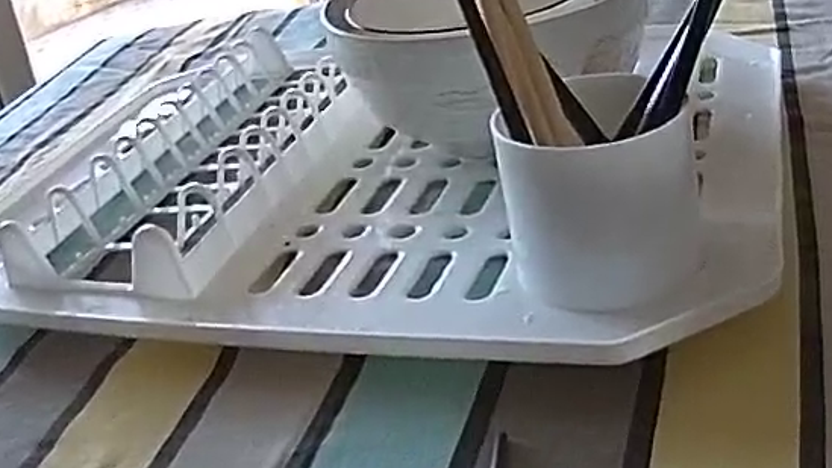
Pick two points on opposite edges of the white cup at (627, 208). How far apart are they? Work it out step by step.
Actual size: about 6.4 cm
Endpoints: (507, 220), (699, 202)
Apparent size = sqrt((699 - 507)^2 + (220 - 202)^2) = 193 px
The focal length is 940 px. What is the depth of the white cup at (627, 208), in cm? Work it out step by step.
Distance = focal length * actual size / apparent size = 940 * 6.4 / 193 = 31.2 cm
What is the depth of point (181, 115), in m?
0.495
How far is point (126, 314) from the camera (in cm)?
36.3
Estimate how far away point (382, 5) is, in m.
0.456
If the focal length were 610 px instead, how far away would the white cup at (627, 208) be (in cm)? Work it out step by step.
Distance = focal length * actual size / apparent size = 610 * 6.4 / 193 = 20.2 cm
